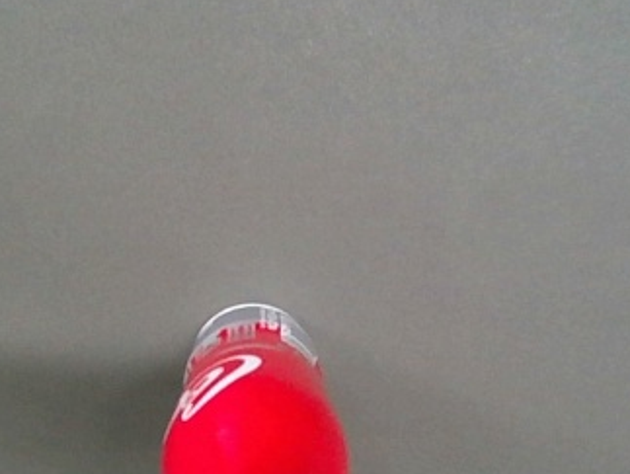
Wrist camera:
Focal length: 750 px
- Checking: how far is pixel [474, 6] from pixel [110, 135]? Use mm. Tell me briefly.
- The distance from pixel [474, 6] to pixel [110, 135] is 148 mm.
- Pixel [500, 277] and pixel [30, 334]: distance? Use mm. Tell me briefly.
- Pixel [30, 334] lies at a distance from pixel [500, 277] of about 190 mm.
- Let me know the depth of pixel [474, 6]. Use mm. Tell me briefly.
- From where the picture was taken, pixel [474, 6] is about 300 mm away.
